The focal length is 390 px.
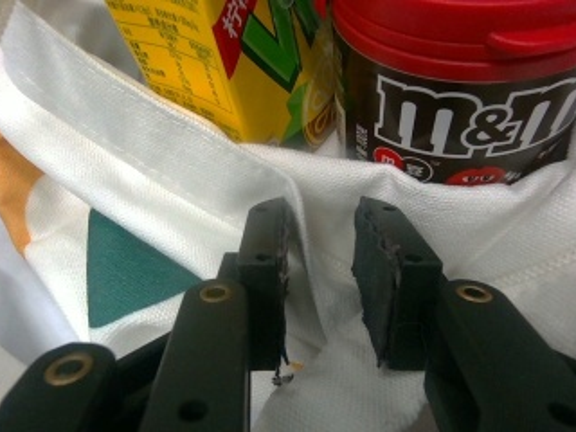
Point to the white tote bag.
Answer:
(477,225)

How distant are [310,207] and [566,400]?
0.061m

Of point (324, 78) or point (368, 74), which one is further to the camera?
point (324, 78)

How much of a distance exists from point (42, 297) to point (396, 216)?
119 millimetres

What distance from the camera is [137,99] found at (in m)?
0.094

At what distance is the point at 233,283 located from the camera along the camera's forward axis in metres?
0.066

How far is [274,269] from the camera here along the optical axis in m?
0.069

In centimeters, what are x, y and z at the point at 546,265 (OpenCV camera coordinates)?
(5.3, 1.0, 8.1)

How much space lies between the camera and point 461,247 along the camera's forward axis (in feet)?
0.303

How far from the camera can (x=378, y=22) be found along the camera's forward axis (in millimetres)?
76

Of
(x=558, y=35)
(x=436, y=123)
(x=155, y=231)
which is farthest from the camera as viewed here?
(x=155, y=231)

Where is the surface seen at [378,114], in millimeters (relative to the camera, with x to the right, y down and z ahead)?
(22, -24, 94)

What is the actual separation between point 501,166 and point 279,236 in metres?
0.058

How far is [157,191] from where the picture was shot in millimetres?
116

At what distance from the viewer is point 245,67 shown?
9.8 centimetres

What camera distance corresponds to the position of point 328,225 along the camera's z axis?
9.8cm

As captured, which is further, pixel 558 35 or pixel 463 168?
pixel 463 168

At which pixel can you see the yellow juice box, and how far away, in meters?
(216, 63), 0.093 meters

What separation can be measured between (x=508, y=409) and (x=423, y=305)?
0.025m
